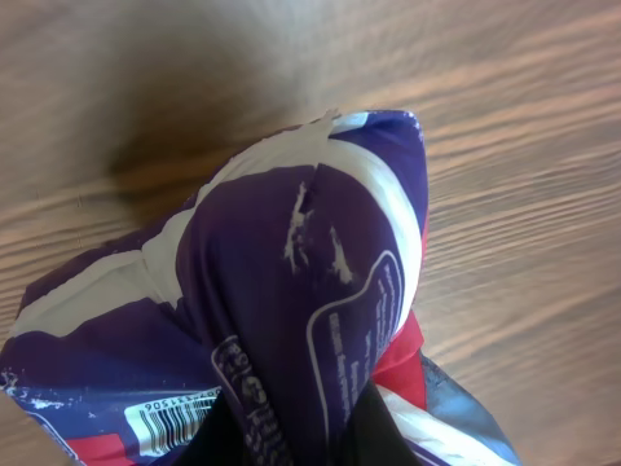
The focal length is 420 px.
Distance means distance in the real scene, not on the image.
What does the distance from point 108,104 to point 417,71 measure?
13.6 centimetres

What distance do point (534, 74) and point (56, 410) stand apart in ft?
0.730

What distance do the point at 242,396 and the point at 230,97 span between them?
148 millimetres

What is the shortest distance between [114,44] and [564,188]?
0.227 meters

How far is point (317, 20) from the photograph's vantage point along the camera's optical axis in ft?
0.573

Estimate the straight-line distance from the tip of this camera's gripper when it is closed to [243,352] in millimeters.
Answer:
34

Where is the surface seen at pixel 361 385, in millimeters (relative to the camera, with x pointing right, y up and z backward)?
(8, -23, -64)

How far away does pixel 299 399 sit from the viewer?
62 millimetres

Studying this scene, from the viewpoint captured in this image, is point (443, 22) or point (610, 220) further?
point (610, 220)

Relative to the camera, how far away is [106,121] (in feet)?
0.583

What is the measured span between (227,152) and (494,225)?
0.476 feet

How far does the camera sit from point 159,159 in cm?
18.8

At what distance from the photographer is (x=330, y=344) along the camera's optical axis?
6.2cm

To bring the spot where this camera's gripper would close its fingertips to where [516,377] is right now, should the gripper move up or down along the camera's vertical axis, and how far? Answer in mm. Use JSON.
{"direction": "down", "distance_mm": 60}

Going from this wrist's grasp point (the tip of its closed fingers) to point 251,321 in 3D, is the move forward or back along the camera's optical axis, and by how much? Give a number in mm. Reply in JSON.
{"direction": "back", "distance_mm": 31}

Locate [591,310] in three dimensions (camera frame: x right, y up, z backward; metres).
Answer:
(0.171, -0.047, -0.264)

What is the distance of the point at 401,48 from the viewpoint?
0.605 feet

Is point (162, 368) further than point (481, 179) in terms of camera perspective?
No

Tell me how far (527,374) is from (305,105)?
226 mm

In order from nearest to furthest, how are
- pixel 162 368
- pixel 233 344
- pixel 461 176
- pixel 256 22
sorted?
pixel 233 344
pixel 162 368
pixel 256 22
pixel 461 176

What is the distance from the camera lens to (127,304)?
0.091 m

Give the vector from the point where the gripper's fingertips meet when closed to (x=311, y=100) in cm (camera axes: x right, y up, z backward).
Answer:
(0.6, 9.3, -9.3)

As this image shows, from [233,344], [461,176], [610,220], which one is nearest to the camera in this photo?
[233,344]

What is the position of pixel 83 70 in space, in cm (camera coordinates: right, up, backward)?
(-9.4, 6.7, -16.8)

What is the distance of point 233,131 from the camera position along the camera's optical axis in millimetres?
188

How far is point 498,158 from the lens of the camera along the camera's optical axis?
0.213 meters
